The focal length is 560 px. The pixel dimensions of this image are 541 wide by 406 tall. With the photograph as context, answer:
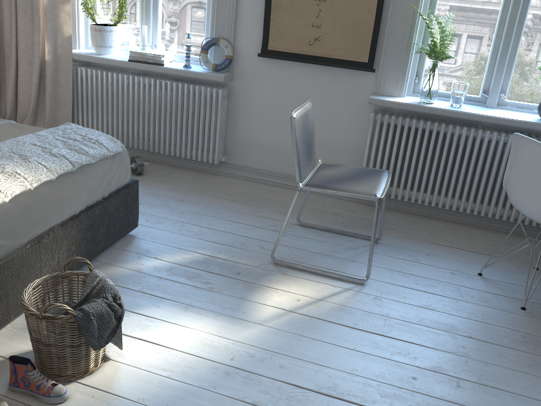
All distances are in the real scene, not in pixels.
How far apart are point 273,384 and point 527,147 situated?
160cm

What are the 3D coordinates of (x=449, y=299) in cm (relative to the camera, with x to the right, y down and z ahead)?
(88, 48, 282)

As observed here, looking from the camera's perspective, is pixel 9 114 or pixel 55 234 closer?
pixel 55 234

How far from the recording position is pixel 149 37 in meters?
4.09

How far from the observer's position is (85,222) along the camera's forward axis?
261 centimetres

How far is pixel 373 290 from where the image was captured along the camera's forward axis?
282 centimetres

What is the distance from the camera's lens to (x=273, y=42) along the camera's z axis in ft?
12.3

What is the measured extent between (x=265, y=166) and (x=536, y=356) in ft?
7.28

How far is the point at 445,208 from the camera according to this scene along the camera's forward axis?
144 inches

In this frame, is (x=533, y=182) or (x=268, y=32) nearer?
(x=533, y=182)

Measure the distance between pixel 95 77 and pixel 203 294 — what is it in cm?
222

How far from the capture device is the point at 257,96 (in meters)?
3.92

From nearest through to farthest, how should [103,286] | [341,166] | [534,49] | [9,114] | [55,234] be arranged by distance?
[103,286]
[55,234]
[341,166]
[534,49]
[9,114]

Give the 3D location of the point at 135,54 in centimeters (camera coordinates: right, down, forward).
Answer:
(-95, -104, 392)

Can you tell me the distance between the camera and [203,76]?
3.79 m

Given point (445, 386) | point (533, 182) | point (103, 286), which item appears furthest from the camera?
point (533, 182)

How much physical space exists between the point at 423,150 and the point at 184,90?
1.66m

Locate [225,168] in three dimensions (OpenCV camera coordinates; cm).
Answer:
(-33, -26, 415)

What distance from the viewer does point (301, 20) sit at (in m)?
3.63

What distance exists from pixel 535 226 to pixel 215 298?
2.13 meters

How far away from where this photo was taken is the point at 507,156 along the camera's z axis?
3.44 m

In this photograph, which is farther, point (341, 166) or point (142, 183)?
point (142, 183)

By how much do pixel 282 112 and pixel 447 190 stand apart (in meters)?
1.23
